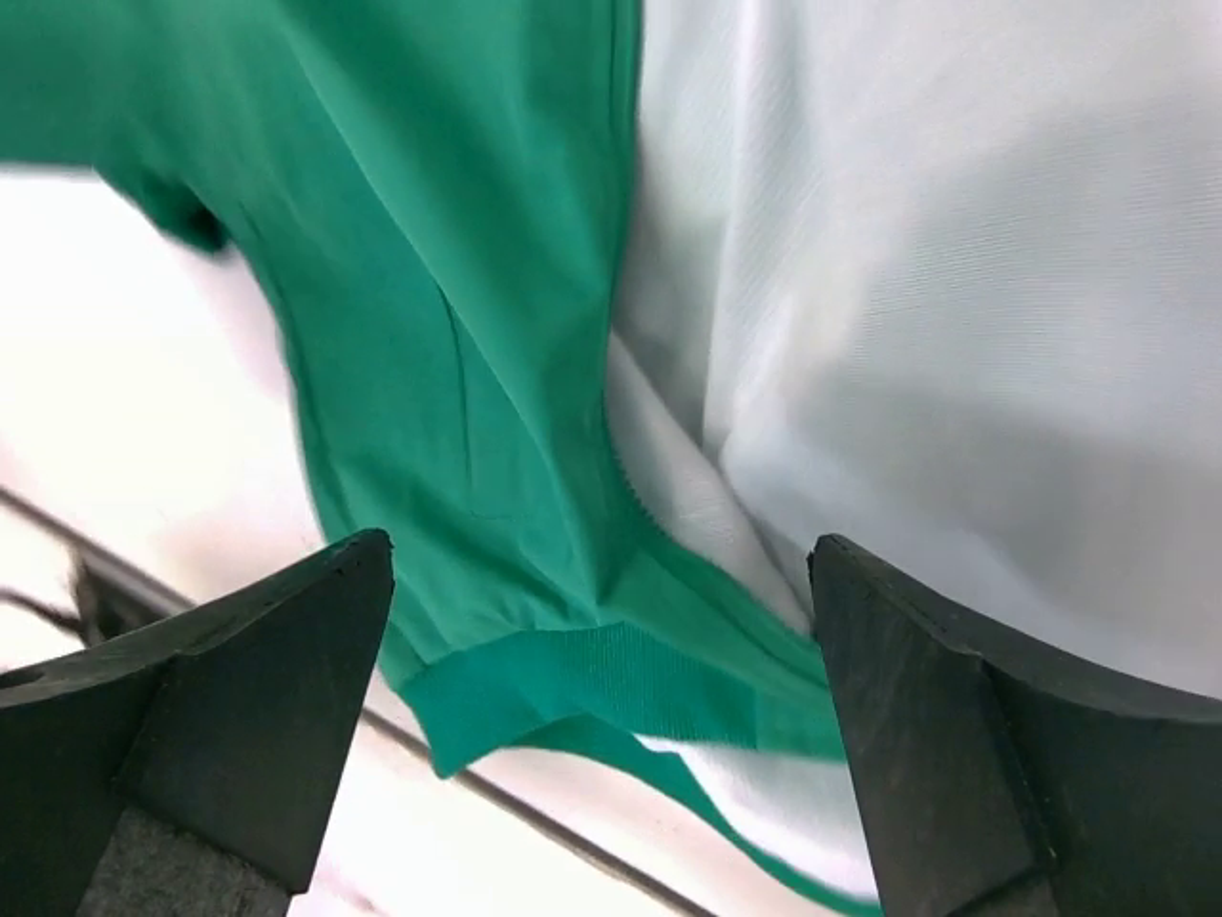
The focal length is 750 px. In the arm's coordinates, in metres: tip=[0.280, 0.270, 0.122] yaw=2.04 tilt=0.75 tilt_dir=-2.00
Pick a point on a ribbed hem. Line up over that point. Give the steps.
Ribbed hem: pixel (592, 681)
Where the gripper would land: (781, 427)
Gap right in the image ≈ -0.045 m
Gap up in the image ≈ -0.084 m
Image right, in the arm's axes = (cos(yaw), sin(yaw)) = (cos(2.04), sin(2.04)) = (-0.452, 0.892)
Image up, in the arm's axes = (-sin(yaw), cos(yaw)) = (-0.892, -0.452)
Move = gap right × image right + gap up × image up = -0.045 × (-0.452, 0.892) + (-0.084) × (-0.892, -0.452) = (0.095, -0.002) m
Target = tip + move = (0.280, 0.270) + (0.095, -0.002) = (0.375, 0.268) m
Distance to move = √(0.095² + (-0.002)²) = 0.095 m
Lined up already (within 0.02 m)? 0.095 ≥ 0.02, so no
